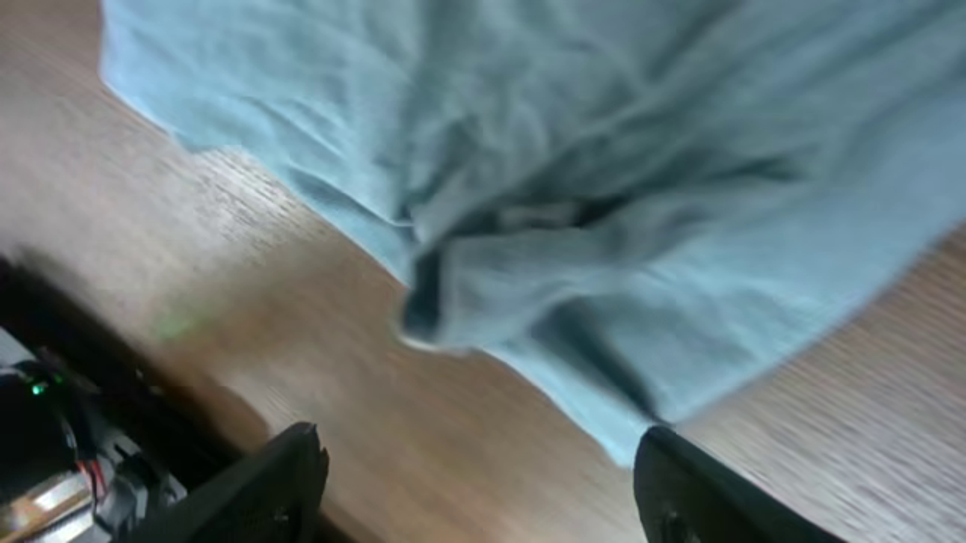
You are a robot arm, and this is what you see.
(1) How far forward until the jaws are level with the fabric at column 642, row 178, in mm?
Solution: The approach depth from the fingertips to the fabric at column 642, row 178 is about 63 mm.
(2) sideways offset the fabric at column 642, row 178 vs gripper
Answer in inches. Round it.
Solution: To be in line with the fabric at column 642, row 178, the fingertips should slide 2 in right.
